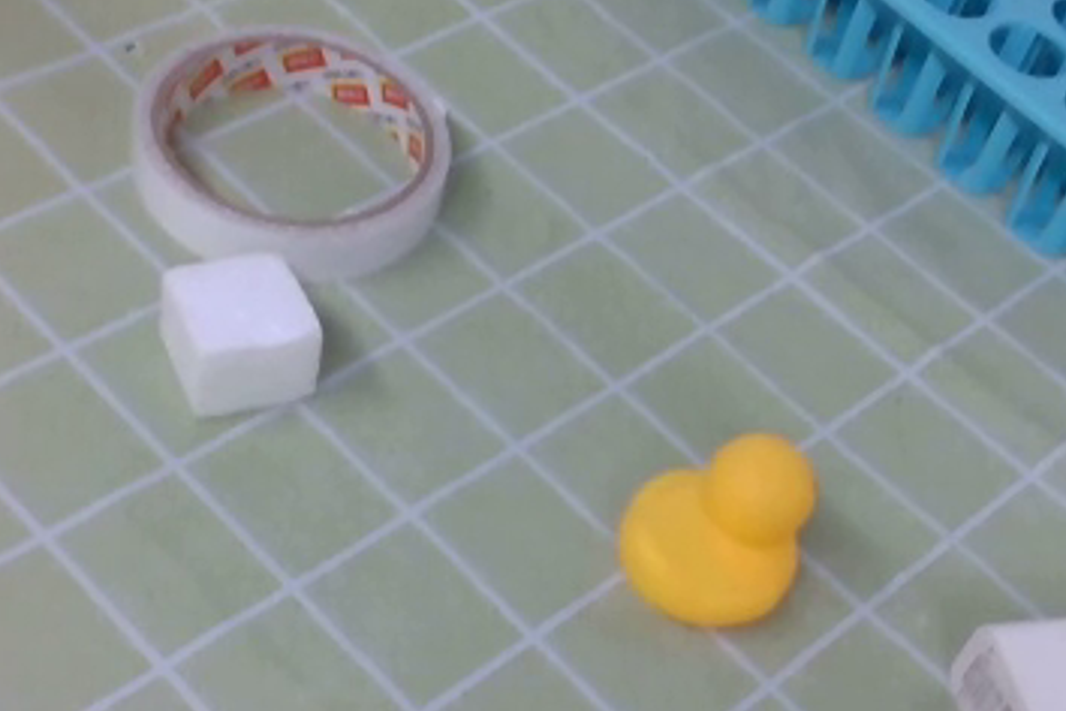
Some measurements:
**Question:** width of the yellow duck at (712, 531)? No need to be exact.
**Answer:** 0.05 meters

